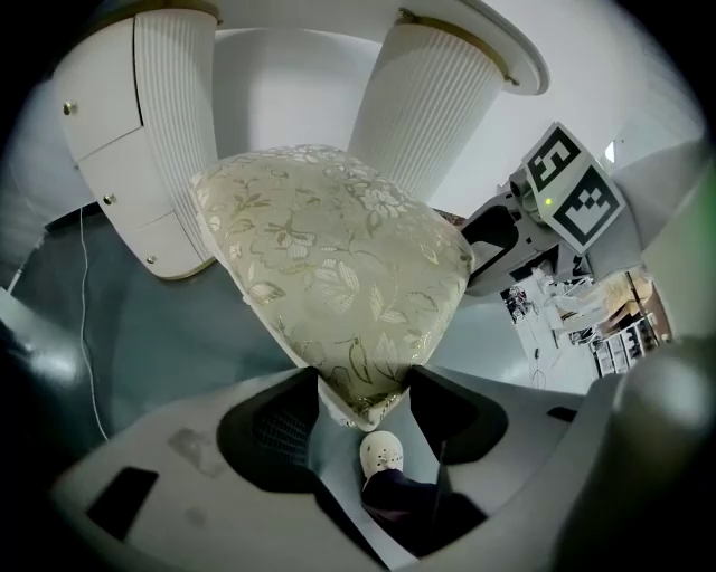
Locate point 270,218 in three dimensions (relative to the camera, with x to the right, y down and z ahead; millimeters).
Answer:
(-64, -48, 107)

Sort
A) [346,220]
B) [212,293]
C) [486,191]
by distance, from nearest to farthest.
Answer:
1. [346,220]
2. [212,293]
3. [486,191]

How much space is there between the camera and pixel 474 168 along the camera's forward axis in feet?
2.460

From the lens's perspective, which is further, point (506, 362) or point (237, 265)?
point (506, 362)

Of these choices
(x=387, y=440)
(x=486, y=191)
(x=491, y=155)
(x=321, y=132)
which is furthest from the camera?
(x=486, y=191)

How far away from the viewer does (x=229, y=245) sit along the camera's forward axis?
98 mm

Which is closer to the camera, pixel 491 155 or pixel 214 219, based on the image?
pixel 214 219

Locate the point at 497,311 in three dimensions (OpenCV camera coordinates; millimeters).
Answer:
(736, 141, 765)

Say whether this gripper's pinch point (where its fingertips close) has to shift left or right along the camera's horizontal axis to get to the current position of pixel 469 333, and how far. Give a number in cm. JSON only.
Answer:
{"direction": "right", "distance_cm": 45.1}

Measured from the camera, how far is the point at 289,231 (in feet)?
0.349

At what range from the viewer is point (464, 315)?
2.227 ft

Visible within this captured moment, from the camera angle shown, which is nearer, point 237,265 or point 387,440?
point 237,265

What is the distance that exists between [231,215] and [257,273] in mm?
55

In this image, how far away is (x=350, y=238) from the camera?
0.115 metres

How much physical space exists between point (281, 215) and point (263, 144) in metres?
0.796

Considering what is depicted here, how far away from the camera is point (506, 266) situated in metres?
0.133

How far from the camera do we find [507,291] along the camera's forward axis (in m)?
1.201

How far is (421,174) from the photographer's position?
0.345 m

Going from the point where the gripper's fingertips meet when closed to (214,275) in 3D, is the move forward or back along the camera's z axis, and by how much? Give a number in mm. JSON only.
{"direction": "forward", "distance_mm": 367}

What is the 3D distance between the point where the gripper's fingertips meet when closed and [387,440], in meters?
0.428

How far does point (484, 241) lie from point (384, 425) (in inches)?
19.75

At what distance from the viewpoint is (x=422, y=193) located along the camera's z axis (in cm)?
39.9

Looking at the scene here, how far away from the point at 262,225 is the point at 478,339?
0.828 m

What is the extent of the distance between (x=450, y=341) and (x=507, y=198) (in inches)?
22.23

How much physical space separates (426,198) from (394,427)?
0.654 m

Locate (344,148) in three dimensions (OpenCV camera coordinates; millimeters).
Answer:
(-76, -618, 636)

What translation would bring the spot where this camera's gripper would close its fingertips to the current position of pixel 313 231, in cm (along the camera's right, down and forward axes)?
(-4.0, -9.0, 0.0)
